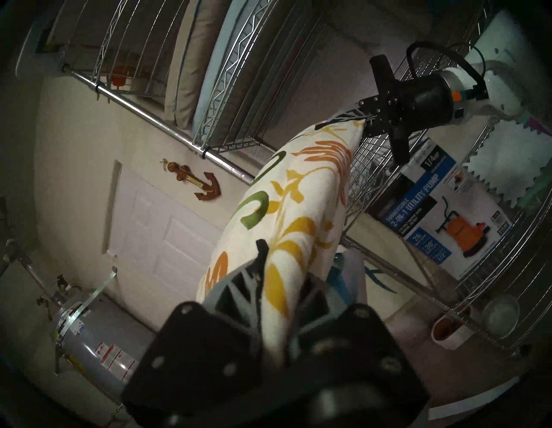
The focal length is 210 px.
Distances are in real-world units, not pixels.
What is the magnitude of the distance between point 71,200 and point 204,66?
171.0cm

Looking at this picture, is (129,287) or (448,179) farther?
(129,287)

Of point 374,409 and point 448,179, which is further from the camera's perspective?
point 448,179

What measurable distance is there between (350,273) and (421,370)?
105.6 cm

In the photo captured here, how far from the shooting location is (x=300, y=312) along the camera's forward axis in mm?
83

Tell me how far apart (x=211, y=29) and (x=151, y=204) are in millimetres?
1088

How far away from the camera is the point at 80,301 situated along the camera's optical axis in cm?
133.6

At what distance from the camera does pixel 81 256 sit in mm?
1586

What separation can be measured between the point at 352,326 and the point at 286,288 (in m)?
0.03

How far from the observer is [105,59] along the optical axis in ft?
1.98

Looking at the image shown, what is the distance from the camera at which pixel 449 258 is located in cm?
45.3

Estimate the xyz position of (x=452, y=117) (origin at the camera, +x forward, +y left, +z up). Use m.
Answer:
(0.223, -0.223, 0.120)

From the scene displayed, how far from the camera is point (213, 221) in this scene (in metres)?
1.14

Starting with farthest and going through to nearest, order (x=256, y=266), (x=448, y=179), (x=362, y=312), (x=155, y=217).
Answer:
(x=155, y=217) > (x=448, y=179) > (x=256, y=266) > (x=362, y=312)

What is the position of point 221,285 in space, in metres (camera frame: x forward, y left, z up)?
(0.092, 0.024, -0.033)

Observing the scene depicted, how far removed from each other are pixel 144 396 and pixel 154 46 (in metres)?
1.05

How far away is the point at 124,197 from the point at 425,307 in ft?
6.09

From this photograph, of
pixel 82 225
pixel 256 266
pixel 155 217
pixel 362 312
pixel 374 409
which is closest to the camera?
pixel 374 409

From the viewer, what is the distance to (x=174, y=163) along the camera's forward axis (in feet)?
3.42

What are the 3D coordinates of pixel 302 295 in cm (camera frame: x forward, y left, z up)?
(9.3, -1.3, -3.7)

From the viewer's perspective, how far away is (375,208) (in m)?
0.46

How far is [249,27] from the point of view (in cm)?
35.1

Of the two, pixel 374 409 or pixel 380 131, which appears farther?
pixel 380 131
